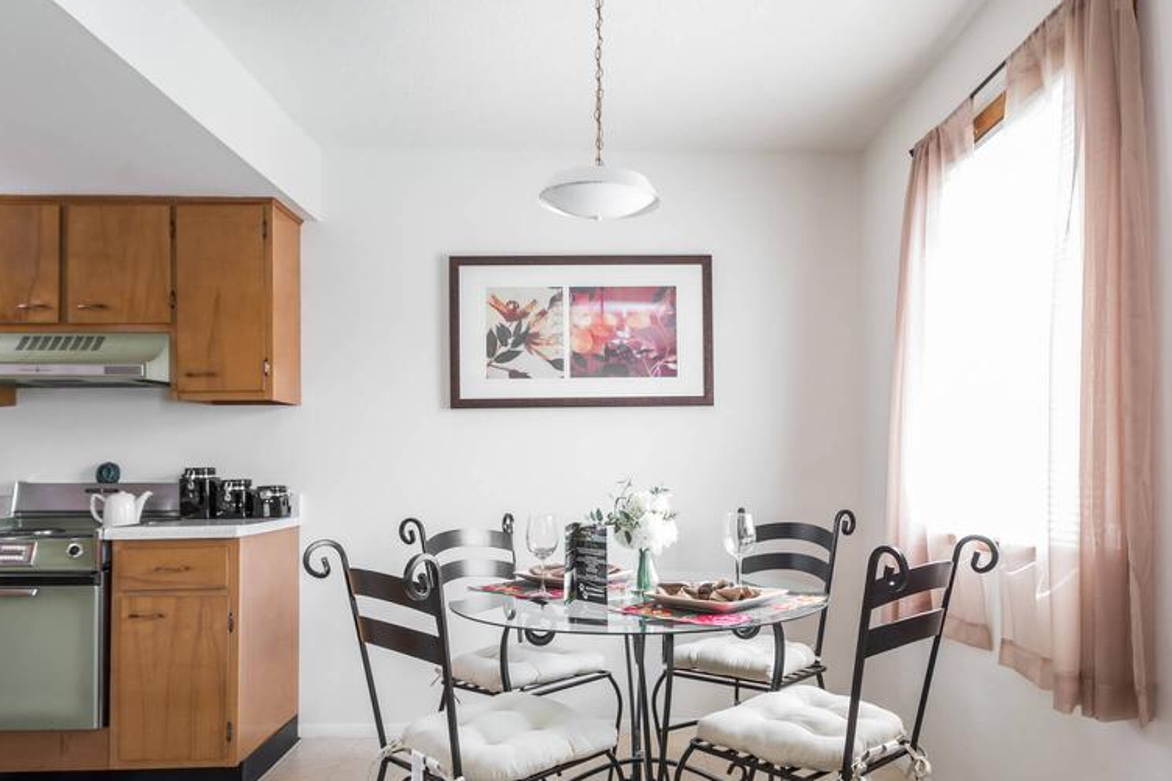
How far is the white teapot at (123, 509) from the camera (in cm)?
342.4
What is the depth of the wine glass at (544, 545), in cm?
267.2
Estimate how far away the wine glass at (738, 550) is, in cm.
269.5
